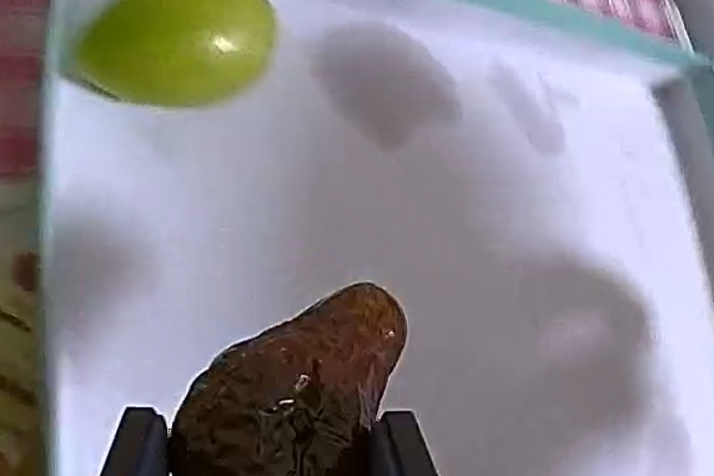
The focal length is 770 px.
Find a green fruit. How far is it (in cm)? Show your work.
Location: (186, 38)
Opposite edges: (81, 37), (275, 37)
Span in the image = 275 - 81 = 194 px
True span ≈ 5.0 cm
Distance from the camera = focal length · true span / span in the image = 770 · 5.0 / 194 = 19.8 cm
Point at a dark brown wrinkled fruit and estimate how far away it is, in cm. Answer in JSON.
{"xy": [270, 439], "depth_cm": 10.2}
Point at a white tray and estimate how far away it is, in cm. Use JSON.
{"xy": [533, 168], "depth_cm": 26.7}
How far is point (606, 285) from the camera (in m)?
0.262
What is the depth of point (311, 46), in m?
0.242
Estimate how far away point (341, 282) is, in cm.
21.6
